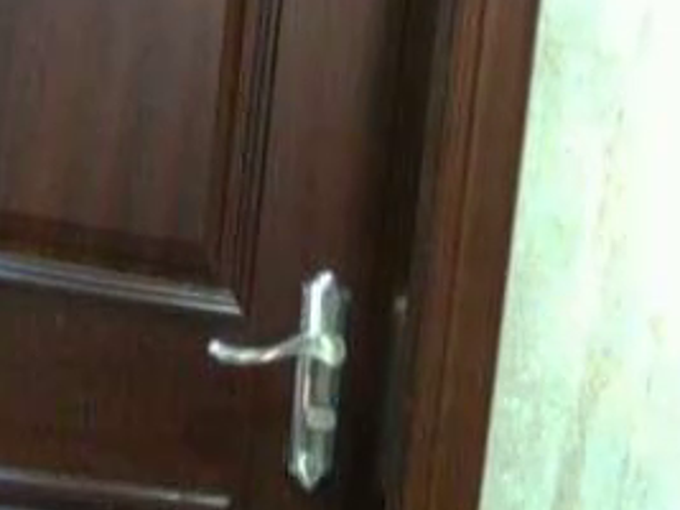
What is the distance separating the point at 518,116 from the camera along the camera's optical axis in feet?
2.09

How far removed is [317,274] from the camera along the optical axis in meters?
0.73

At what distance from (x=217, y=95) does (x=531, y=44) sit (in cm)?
25.9

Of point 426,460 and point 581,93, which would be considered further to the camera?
point 581,93

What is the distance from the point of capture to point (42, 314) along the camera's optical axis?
2.241 ft

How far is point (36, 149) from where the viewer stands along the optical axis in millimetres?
683

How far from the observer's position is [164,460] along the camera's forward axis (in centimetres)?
70.5

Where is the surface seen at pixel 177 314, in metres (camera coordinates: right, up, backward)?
(-0.140, -0.039, -0.705)

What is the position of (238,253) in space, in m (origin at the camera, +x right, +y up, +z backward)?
(-0.088, 0.000, -0.715)

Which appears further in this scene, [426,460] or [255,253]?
[255,253]

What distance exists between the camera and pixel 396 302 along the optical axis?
27.01 inches

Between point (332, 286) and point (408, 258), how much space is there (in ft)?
0.28

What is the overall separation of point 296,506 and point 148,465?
0.13m

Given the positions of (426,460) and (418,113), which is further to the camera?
(418,113)

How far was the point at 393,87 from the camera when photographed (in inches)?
29.01

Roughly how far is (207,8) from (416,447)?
0.33 metres

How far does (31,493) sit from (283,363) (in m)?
0.23

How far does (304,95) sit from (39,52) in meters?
0.22

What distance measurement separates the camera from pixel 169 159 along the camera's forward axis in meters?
0.70

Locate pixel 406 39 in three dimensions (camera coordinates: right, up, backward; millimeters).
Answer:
(57, 136, -723)

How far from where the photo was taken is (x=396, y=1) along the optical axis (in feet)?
2.42
